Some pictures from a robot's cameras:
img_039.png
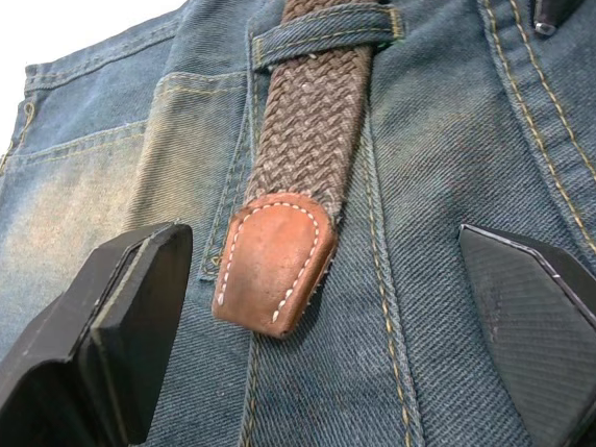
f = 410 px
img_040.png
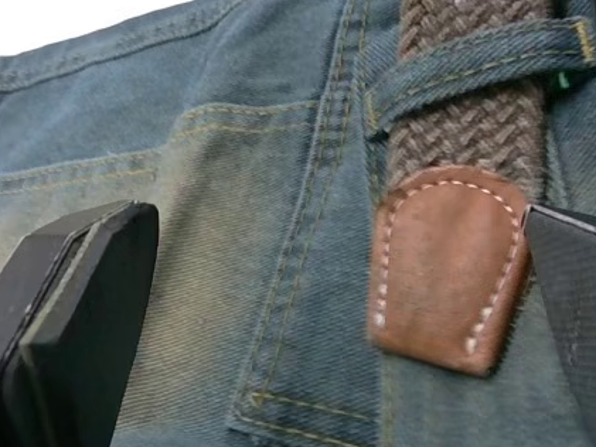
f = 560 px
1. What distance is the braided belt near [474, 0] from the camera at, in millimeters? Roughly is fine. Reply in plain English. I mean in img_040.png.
That's 125 millimeters.
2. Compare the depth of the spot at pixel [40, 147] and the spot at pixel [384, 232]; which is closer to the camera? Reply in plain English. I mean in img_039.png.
That's the spot at pixel [384, 232].
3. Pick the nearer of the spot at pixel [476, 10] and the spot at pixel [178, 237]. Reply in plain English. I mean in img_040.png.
The spot at pixel [476, 10], I think.
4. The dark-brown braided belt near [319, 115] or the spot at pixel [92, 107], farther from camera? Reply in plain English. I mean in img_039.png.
My answer is the spot at pixel [92, 107].
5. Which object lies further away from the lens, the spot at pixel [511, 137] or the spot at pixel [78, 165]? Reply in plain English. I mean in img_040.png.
I think the spot at pixel [78, 165].
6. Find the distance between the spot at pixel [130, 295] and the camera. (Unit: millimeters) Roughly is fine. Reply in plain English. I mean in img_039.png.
I'd estimate 64 millimeters.
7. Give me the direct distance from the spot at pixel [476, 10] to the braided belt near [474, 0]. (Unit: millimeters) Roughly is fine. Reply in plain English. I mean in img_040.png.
About 3 millimeters, straight-line.
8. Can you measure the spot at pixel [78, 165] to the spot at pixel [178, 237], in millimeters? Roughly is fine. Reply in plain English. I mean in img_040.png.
It comes to 80 millimeters.
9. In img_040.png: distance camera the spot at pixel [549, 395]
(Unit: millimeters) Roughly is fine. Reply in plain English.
The spot at pixel [549, 395] sits about 88 millimeters away.
